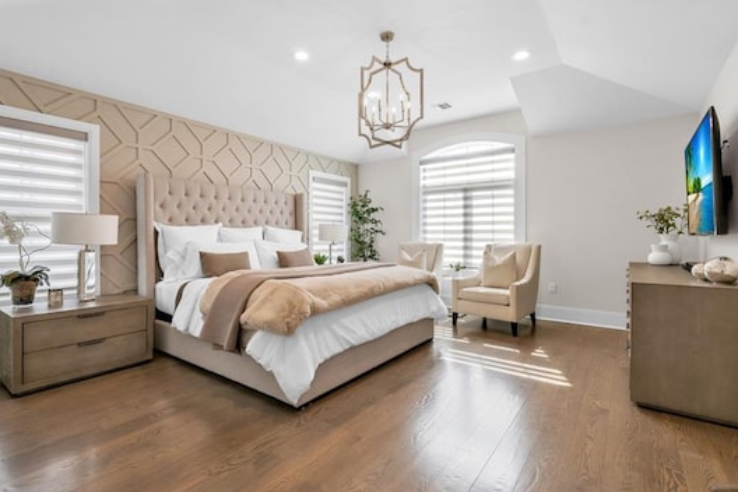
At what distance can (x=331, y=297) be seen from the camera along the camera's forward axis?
2.64 meters

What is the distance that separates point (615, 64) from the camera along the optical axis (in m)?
3.37

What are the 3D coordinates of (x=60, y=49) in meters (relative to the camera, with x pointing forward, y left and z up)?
(2.85, 2.42, 1.54)

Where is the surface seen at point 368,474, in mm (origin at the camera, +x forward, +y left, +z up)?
(1829, 8, -1051)

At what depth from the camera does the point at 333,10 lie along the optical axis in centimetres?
287

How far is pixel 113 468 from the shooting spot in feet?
5.96

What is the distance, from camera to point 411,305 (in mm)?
3562

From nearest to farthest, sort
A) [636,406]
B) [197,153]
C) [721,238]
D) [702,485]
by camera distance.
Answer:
[702,485]
[636,406]
[721,238]
[197,153]

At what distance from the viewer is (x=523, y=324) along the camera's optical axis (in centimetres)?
475

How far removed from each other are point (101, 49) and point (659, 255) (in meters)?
5.15

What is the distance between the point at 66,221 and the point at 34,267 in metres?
0.69

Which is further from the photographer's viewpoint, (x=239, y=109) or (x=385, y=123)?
(x=239, y=109)

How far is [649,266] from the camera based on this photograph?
3.56 m

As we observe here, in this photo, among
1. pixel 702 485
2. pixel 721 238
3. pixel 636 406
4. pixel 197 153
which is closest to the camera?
pixel 702 485

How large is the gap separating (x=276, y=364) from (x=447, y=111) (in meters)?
4.06

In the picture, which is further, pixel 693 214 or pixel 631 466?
pixel 693 214

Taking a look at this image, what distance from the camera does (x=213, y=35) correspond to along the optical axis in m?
3.17

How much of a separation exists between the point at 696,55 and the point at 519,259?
244 centimetres

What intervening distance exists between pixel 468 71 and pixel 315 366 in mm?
3278

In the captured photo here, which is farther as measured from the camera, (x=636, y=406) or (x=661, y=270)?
(x=661, y=270)

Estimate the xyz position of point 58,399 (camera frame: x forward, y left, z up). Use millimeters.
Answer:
(2532, 2083, -1021)

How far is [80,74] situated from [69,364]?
93.1 inches

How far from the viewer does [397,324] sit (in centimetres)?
328
